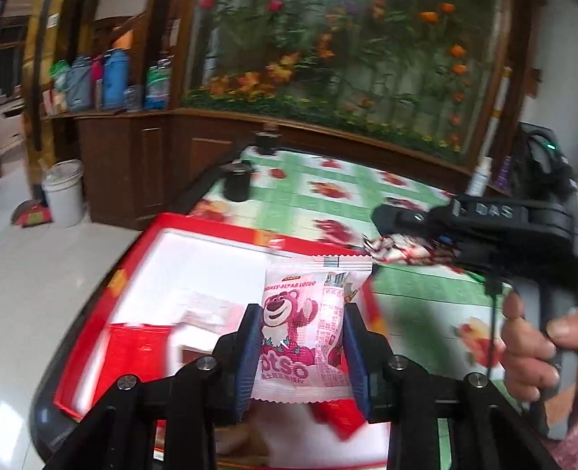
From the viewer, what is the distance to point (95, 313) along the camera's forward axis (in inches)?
7.17

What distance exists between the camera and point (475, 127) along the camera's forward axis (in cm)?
130.9

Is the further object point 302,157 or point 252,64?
point 252,64

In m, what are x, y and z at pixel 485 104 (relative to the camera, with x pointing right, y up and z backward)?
(1.185, 0.812, -1.207)

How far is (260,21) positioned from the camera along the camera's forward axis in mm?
1108

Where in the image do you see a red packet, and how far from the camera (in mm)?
(337, 415), 163 mm

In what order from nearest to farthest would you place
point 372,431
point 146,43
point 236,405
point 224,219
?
point 236,405 < point 372,431 < point 224,219 < point 146,43

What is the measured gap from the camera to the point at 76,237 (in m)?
1.35

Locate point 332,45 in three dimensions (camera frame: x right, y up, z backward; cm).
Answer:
(21.4, 98.1, -115.5)

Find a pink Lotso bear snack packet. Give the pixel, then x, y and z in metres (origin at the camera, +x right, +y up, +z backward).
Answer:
(303,331), at (0.005, -0.037, -0.100)

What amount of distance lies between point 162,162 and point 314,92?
94.3 cm

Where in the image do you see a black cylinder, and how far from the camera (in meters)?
[237,180], 0.451 meters

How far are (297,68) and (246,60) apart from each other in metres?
0.28

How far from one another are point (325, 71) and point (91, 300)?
1433mm

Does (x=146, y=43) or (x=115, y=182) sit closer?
(x=146, y=43)

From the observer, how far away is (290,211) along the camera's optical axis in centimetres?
47.1

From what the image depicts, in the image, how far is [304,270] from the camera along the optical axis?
121mm

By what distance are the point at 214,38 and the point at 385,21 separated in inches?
36.23

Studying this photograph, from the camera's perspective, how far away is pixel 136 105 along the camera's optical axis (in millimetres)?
1236

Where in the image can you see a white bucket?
(64, 193)

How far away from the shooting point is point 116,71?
1.11m
